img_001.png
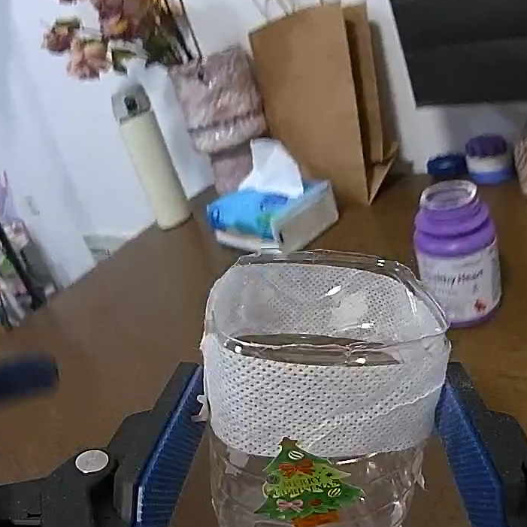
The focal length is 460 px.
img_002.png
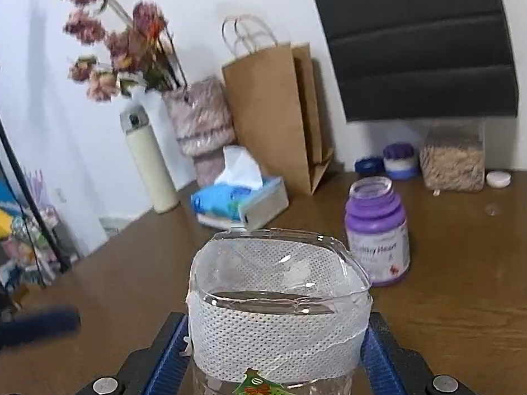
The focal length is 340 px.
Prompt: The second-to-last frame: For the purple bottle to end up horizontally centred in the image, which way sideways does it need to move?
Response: left

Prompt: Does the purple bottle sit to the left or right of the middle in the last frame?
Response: right

